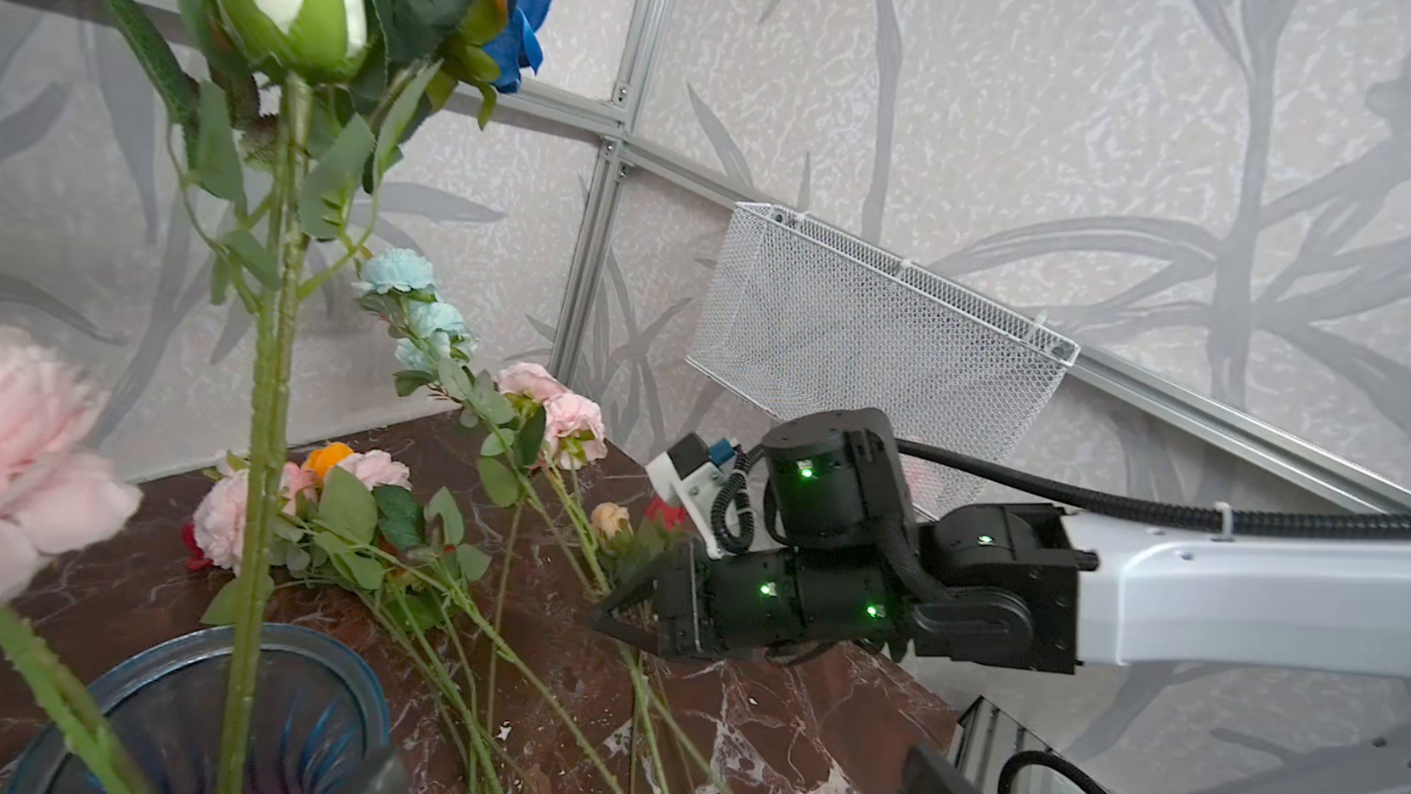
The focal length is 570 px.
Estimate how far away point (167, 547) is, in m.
0.488
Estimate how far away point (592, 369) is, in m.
0.933
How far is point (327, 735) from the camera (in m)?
0.224
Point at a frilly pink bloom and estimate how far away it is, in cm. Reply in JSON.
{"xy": [522, 378], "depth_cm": 52.6}
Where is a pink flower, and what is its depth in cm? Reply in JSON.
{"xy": [573, 435], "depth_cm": 51.1}
